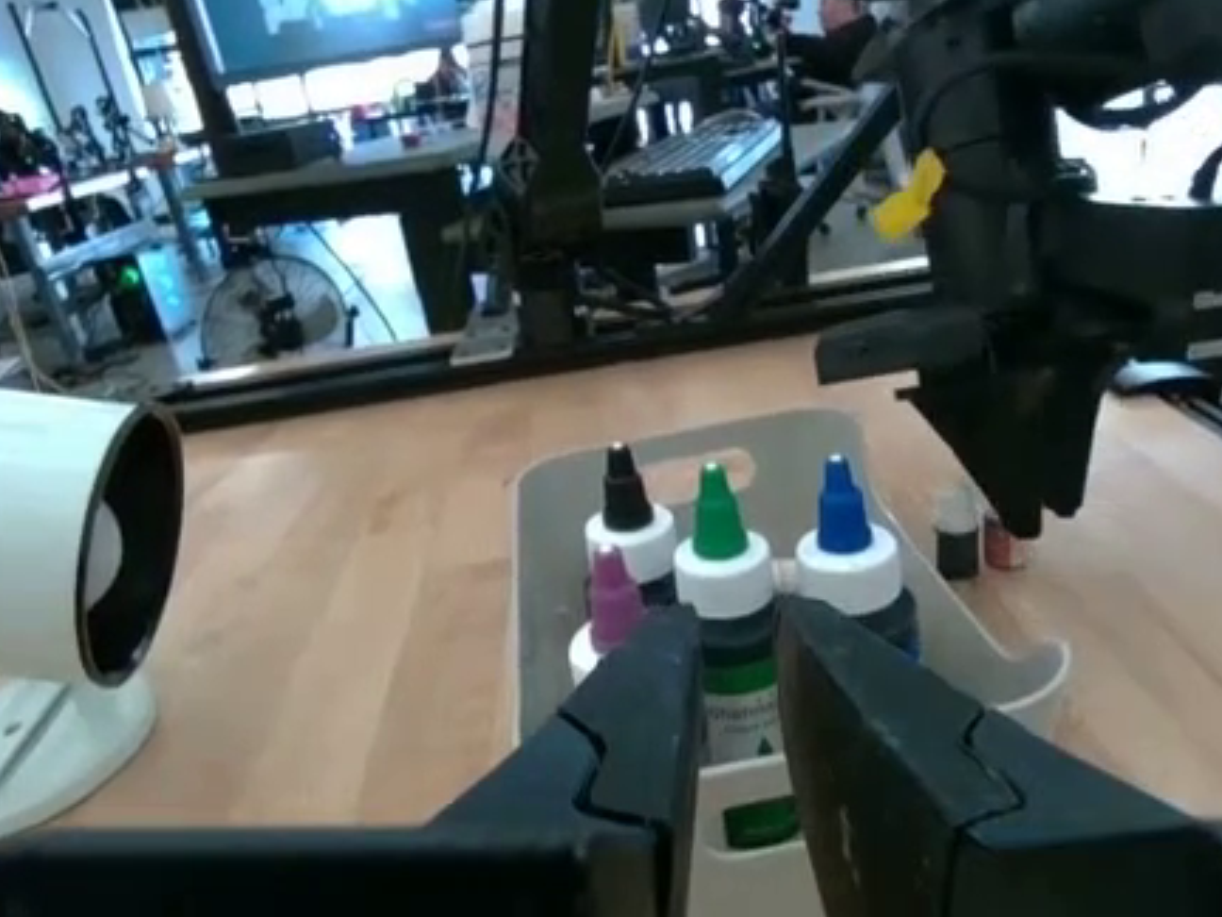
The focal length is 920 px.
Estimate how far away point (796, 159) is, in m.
0.802
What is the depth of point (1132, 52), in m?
0.292
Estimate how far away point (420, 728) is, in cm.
36.1
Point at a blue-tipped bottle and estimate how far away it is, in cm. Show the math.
Position in the image: (847, 556)
Edges: (798, 579), (898, 550)
Apparent size = √((898 − 798)² + (579 − 550)²) = 104 px
Actual size ≈ 2.7 cm
Distance = focal length × actual size ÷ apparent size = 920 × 2.7 ÷ 104 = 23.9 cm
